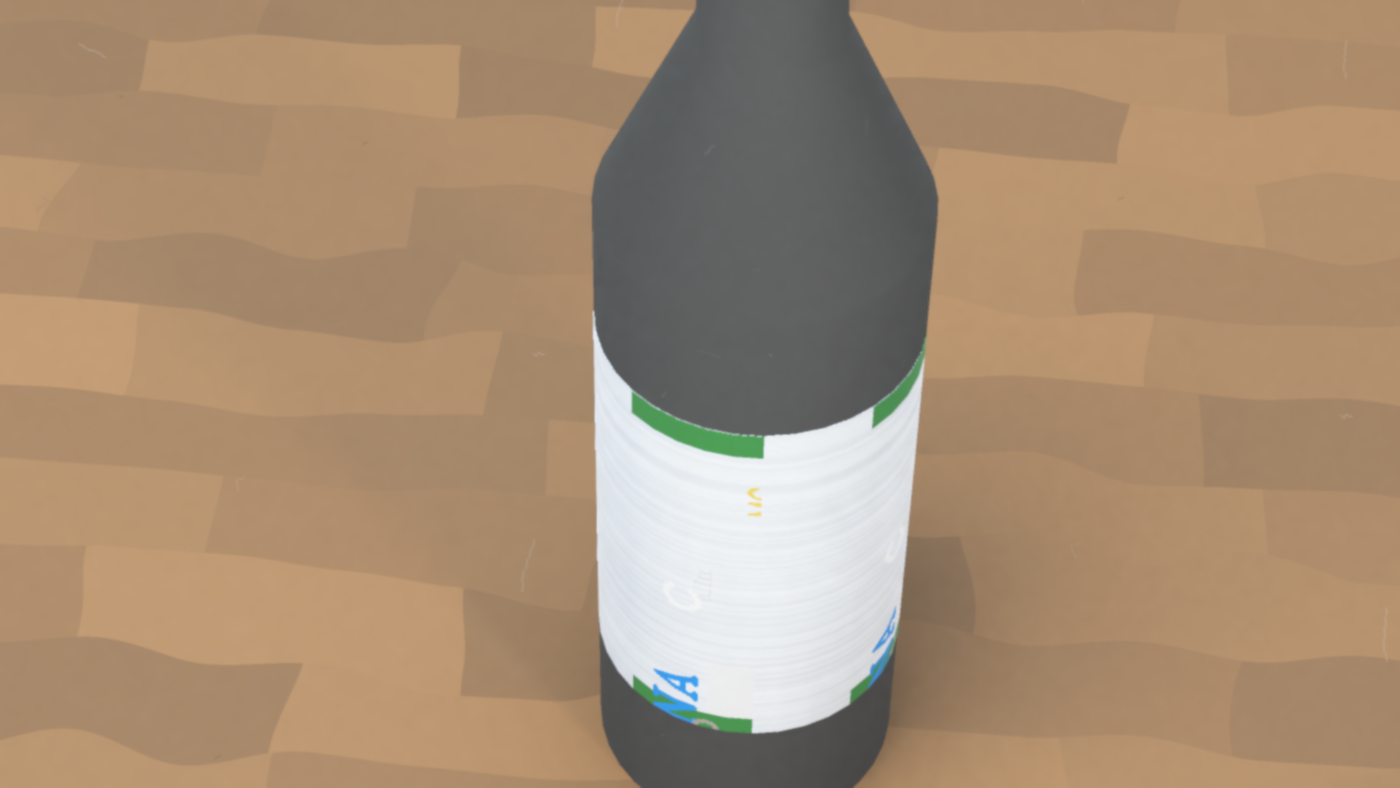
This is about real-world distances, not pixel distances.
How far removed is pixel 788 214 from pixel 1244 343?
11.79 inches

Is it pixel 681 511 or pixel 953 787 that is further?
pixel 953 787

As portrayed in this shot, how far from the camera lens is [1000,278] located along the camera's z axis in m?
0.927

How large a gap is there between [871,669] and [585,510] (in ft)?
0.411

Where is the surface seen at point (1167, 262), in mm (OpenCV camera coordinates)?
(140, -39, 933)

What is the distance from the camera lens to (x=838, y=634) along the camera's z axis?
74.6 centimetres

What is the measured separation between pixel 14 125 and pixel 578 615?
0.262 m

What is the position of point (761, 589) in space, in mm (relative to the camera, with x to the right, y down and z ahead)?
(14, 45, 723)

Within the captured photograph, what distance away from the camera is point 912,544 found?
2.815 ft

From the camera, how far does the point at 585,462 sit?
2.876 feet

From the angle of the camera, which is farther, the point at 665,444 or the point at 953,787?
the point at 953,787

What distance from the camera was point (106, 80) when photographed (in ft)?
3.218

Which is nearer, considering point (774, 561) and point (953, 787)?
point (774, 561)

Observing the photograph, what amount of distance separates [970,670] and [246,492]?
20.7 centimetres

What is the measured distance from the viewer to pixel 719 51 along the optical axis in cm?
63.6

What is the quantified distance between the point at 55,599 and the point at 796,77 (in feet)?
1.007

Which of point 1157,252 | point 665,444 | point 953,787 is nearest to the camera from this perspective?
point 665,444

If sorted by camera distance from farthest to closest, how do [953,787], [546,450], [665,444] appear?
[546,450] > [953,787] > [665,444]

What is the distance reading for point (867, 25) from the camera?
3.291 feet

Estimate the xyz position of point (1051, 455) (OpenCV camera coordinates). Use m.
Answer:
(0.099, 0.017, 0.881)

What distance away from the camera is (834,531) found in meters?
0.715

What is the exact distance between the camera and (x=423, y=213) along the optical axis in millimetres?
943
